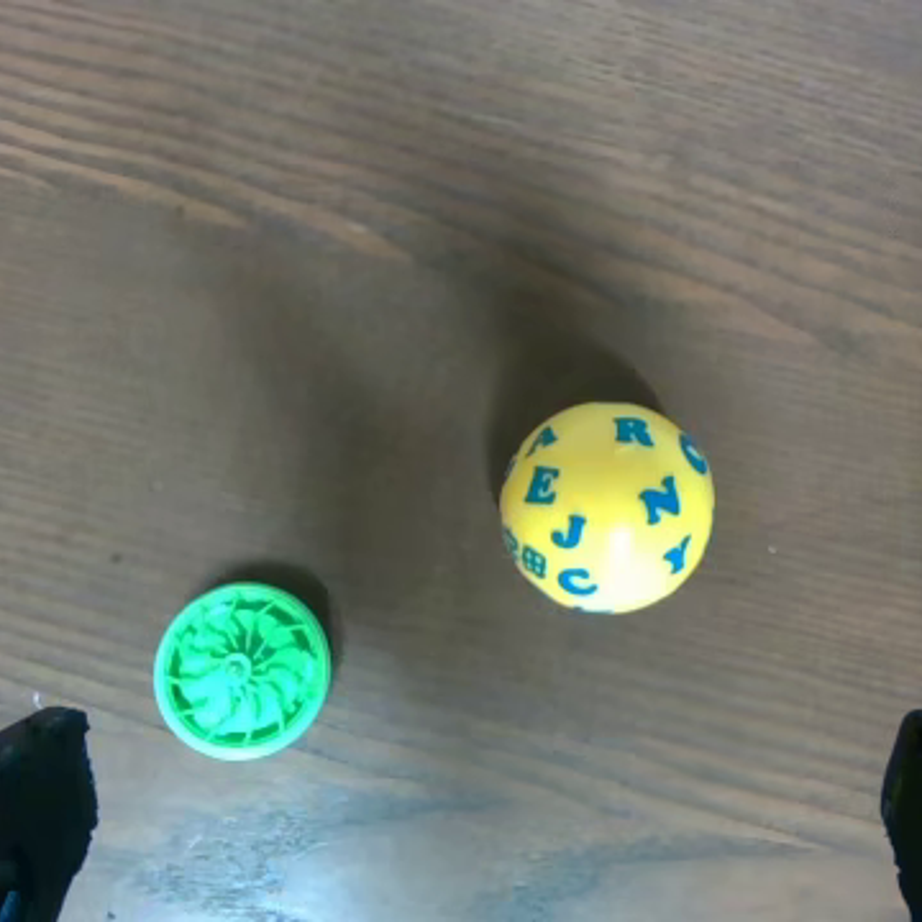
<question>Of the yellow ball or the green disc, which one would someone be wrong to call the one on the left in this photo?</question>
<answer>the yellow ball</answer>
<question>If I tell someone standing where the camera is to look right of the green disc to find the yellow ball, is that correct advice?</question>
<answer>yes</answer>
